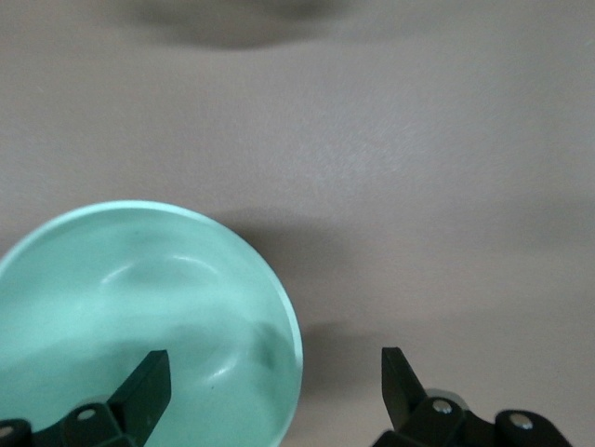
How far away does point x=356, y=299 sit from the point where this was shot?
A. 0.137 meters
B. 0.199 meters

B

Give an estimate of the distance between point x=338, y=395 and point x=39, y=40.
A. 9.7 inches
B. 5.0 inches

A

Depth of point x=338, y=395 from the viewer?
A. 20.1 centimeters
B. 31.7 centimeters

A

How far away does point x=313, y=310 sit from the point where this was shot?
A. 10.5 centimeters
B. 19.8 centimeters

B

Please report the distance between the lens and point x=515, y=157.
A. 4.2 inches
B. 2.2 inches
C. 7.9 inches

C

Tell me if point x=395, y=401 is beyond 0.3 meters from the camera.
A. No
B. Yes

A

